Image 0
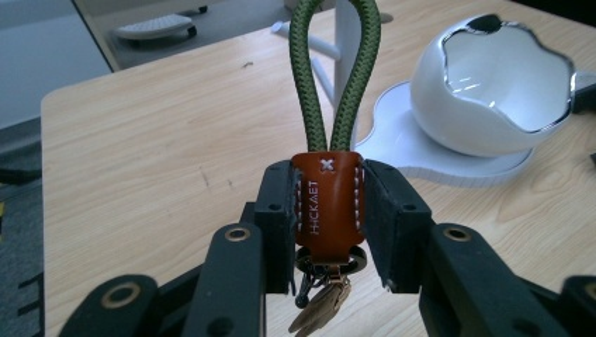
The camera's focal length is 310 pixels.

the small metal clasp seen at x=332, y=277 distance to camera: 97 millimetres.
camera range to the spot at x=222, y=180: 309 millimetres.
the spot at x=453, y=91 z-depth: 246 millimetres.
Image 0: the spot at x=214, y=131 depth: 360 millimetres.
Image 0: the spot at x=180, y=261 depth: 251 millimetres.
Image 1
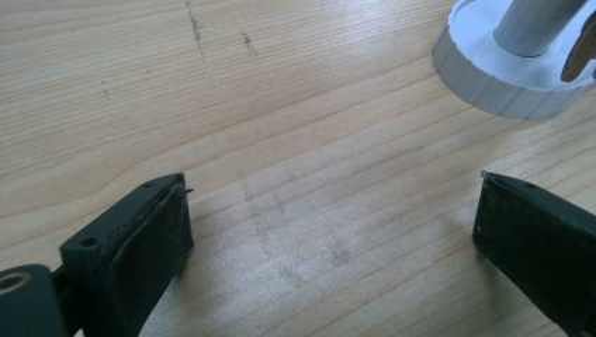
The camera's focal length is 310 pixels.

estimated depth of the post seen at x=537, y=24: 104 millimetres.
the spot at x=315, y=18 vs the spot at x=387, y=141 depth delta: 31 millimetres.
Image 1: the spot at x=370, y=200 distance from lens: 102 millimetres.
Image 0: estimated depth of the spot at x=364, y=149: 314 millimetres.
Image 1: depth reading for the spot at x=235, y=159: 110 millimetres.
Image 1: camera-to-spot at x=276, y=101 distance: 121 millimetres.
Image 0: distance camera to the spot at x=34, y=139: 1361 millimetres.
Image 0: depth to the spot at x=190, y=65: 465 millimetres.
